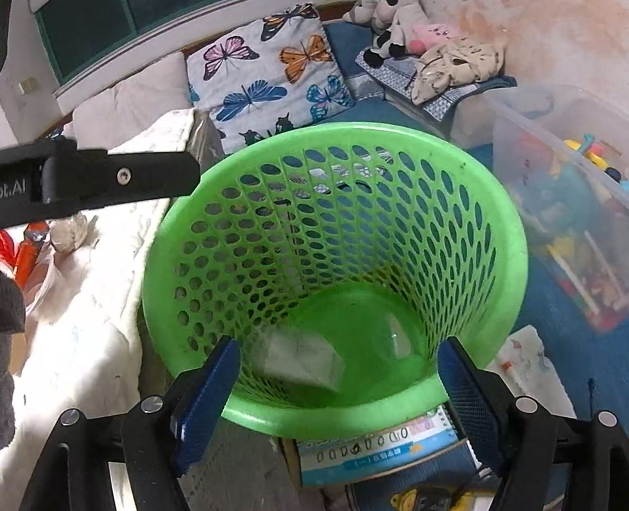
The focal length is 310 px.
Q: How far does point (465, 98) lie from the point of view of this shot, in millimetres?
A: Depth: 663 mm.
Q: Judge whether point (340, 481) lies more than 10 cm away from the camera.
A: Yep
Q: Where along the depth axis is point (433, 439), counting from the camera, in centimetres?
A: 29.5 cm, roughly.
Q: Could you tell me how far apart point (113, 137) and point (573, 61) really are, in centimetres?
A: They're about 149.3 cm apart.
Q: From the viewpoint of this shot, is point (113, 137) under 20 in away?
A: Nope
